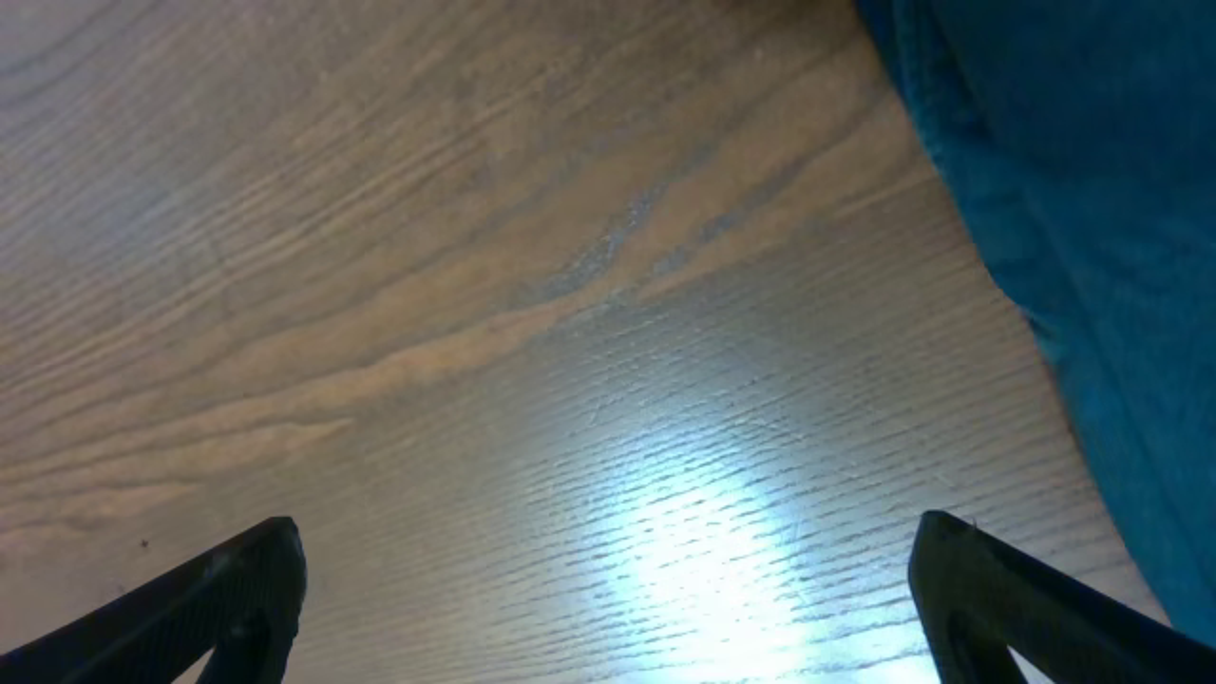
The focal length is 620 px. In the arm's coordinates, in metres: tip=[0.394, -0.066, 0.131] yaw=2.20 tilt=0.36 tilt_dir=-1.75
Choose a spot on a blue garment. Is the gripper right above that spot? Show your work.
Blue garment: pixel (1057, 92)
Where the gripper would land: (700, 372)
Gap right in the picture ≈ 0.099 m
Gap up in the picture ≈ 0.090 m
Picture right, in the arm's axes = (cos(yaw), sin(yaw)) = (cos(2.20), sin(2.20)) = (-0.589, 0.808)
Picture up, in the arm's axes = (-sin(yaw), cos(yaw)) = (-0.808, -0.589)
Move = gap right × picture right + gap up × picture up = 0.099 × (-0.589, 0.808) + 0.090 × (-0.808, -0.589) = (-0.131, 0.027) m
Target = tip + move = (0.394, -0.066) + (-0.131, 0.027) = (0.263, -0.039) m
Distance to move = √((-0.131)² + 0.027²) = 0.134 m
Lined up (within 0.02 m)? 0.134 ≥ 0.02, so no
